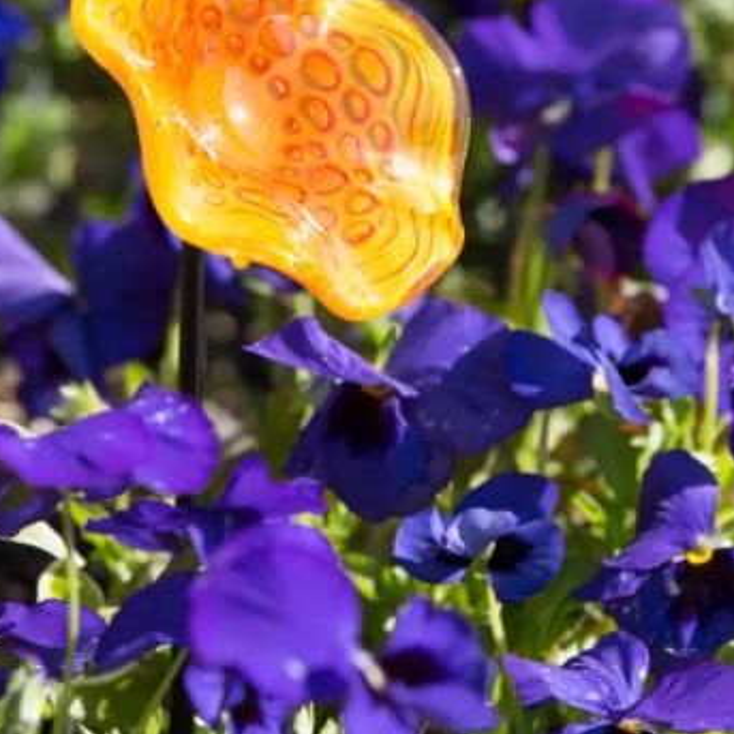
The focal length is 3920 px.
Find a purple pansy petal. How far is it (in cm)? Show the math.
Position in the image: (274, 613)
Endpoints: (221, 546), (337, 683)
Span in pixels = sqrt((337 - 221)^2 + (683 - 546)^2) = 180 px
Actual span: about 2.7 cm
Depth = focal length * actual span / span in pixels = 3920 * 2.7 / 180 = 58.8 cm
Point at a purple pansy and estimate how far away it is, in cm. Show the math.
Position in the image: (420, 401)
Endpoints: (300, 435), (587, 367)
Span in pixels = sqrt((587 - 300)^2 + (435 - 367)^2) = 295 px
Actual span: about 5.1 cm
Depth = focal length * actual span / span in pixels = 3920 * 5.1 / 295 = 67.8 cm
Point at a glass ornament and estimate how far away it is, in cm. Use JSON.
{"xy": [279, 84], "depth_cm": 67.6}
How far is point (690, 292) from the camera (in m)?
0.719
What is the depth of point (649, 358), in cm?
68.6
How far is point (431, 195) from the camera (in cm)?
67.6
